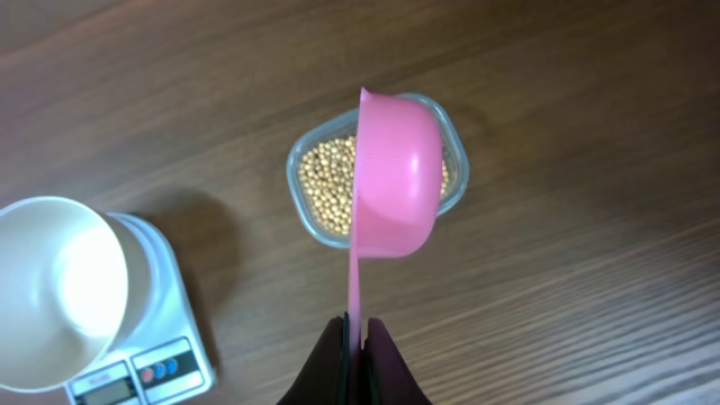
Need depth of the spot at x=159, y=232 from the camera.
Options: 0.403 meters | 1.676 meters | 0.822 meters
0.403 meters
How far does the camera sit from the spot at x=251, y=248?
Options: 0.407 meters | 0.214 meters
0.407 meters
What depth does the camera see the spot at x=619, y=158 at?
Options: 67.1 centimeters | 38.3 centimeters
38.3 centimeters
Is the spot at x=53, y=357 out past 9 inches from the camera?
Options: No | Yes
Yes
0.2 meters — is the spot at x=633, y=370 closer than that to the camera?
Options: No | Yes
No
